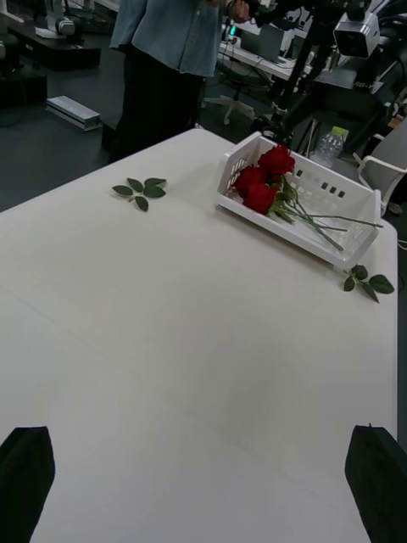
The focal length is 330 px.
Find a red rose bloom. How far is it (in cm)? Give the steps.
Position in the image: (260, 198)
Edge pixels: (248, 190), (273, 201)
Size in the image = √((273 - 248)² + (201 - 190)²) = 27 px
Real size ≈ 6.4 cm
Distance = focal length · real size / size in the image = 330 · 6.4 / 27 = 78.2 cm
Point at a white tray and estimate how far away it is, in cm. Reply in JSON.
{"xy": [317, 189], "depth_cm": 89.9}
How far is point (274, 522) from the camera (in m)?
0.36
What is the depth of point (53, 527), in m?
0.30
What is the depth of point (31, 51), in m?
3.12
